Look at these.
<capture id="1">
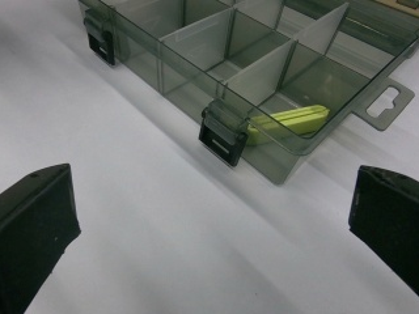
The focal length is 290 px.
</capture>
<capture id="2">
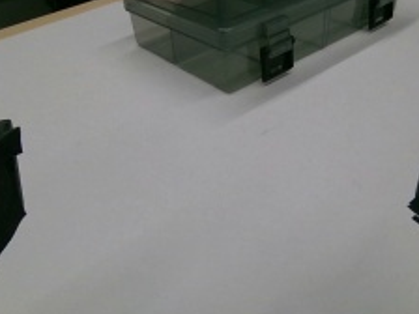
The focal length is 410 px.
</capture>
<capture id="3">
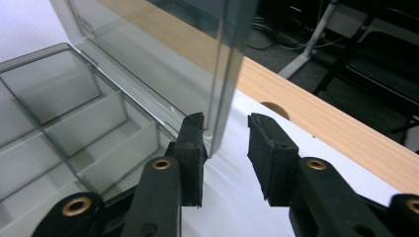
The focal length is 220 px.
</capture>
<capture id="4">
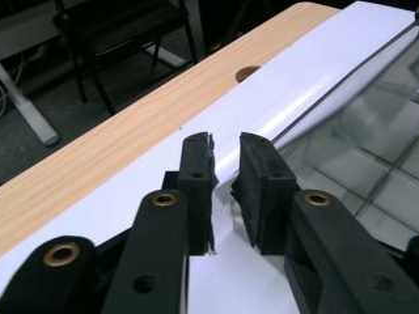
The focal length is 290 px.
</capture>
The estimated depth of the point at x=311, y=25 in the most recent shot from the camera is 47.6 centimetres.
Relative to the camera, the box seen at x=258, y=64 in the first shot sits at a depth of 15.7 centimetres.
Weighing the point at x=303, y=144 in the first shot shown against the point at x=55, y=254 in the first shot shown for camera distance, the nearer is the point at x=55, y=254 in the first shot shown.
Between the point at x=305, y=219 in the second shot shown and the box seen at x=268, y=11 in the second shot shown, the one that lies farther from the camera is the box seen at x=268, y=11 in the second shot shown.
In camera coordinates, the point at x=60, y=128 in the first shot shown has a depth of 16.7 centimetres.
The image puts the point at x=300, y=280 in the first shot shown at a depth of 13.1 centimetres.
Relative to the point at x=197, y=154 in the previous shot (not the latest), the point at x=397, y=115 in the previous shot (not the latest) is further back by 125.6 centimetres.
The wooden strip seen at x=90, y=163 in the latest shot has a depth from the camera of 31.7 centimetres.
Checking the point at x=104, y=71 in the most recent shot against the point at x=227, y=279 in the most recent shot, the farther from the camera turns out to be the point at x=104, y=71 in the most recent shot.
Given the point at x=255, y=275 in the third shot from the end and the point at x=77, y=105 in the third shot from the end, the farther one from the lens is the point at x=77, y=105 in the third shot from the end.
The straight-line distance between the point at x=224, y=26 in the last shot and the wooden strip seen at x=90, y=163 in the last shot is 140.3 centimetres.
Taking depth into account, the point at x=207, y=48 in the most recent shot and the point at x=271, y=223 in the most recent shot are 168.0 centimetres apart.
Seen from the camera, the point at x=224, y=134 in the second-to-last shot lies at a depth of 22.4 centimetres.
